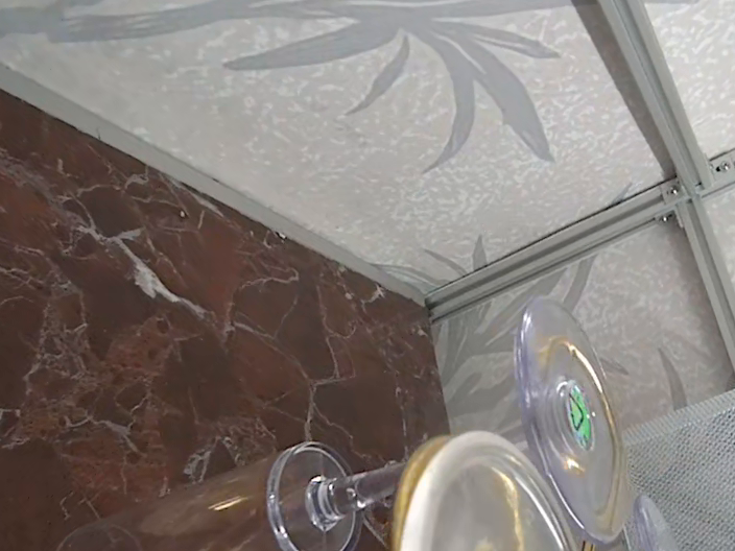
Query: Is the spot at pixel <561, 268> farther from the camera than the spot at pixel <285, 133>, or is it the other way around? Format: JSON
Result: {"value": "spot at pixel <561, 268>"}
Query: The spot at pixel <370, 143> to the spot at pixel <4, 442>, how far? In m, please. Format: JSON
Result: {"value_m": 0.407}
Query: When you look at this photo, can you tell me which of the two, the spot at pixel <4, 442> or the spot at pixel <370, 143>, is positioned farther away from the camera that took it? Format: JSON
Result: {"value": "spot at pixel <370, 143>"}
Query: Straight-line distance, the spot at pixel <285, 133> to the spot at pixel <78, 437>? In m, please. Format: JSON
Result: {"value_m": 0.324}
